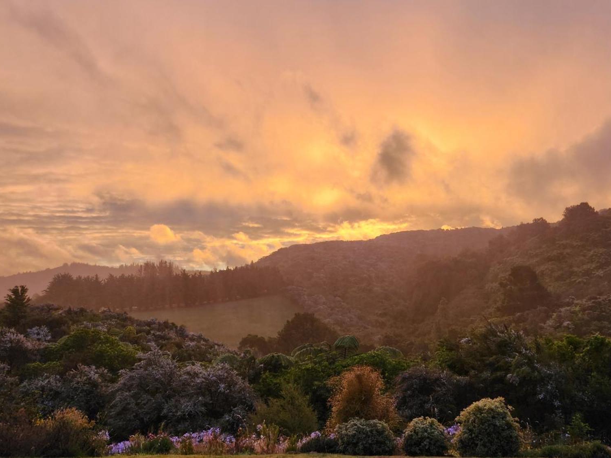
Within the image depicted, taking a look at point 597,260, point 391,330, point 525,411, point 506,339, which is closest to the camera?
point 525,411

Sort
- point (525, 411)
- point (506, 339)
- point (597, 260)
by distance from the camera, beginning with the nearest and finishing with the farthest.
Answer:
point (525, 411) → point (506, 339) → point (597, 260)

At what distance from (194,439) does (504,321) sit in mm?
40985

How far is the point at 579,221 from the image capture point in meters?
69.5

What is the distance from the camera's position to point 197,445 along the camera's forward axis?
11.6 meters

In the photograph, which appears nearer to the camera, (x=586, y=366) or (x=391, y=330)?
(x=586, y=366)

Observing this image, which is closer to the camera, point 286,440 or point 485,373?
point 286,440

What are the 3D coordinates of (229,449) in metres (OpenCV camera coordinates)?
(-2.01, 6.02, 11.24)

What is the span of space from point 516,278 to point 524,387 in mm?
45298

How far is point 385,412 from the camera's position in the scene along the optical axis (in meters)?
12.9

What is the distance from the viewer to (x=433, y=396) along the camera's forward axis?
14.9 m

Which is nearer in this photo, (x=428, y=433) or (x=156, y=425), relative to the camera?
(x=428, y=433)

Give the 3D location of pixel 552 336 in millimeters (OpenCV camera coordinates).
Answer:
(17106, 7455, 26338)

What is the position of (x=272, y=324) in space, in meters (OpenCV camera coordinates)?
(-5.54, 16.71, 71.30)

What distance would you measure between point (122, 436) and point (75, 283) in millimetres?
70810

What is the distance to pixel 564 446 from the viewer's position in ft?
30.1

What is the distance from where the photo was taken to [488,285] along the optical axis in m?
69.3

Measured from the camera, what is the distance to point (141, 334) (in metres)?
38.4

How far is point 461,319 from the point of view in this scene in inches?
2425

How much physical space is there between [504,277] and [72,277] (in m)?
79.3

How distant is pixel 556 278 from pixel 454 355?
159ft

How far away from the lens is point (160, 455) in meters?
10.2

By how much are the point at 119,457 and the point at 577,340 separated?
16813mm
